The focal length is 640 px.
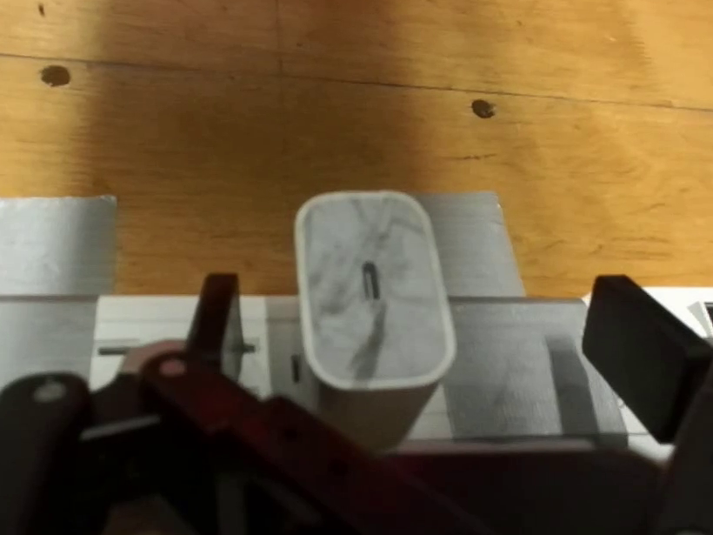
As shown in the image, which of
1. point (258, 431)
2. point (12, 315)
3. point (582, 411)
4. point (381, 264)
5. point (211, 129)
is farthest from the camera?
point (211, 129)

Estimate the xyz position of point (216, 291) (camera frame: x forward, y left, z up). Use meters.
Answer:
(0.138, 0.031, -0.005)

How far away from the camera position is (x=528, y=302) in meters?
0.184

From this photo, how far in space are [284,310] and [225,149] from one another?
0.082 metres

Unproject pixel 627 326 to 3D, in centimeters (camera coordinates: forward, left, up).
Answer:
(14.4, -5.9, -1.3)

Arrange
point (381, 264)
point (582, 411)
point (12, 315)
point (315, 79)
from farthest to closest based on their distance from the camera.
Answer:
1. point (315, 79)
2. point (582, 411)
3. point (12, 315)
4. point (381, 264)

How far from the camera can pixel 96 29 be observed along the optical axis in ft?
0.769

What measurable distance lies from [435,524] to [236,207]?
0.510 feet

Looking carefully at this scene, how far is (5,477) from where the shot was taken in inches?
3.17

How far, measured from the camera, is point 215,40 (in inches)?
9.65

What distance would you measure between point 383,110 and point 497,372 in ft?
0.396

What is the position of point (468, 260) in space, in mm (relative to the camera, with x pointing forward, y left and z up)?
(221, -38, 2)

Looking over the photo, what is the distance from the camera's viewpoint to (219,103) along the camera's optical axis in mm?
230

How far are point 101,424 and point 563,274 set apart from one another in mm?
171

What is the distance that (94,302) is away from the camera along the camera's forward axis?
0.504 feet

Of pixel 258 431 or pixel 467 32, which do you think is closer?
pixel 258 431

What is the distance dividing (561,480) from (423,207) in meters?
0.150

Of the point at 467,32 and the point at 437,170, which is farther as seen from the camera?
the point at 467,32

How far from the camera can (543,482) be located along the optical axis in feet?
0.287

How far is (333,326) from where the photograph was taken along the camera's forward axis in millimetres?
116

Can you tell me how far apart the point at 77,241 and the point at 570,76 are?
212mm

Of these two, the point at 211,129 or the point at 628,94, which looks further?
the point at 628,94

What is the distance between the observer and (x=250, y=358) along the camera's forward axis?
0.156m
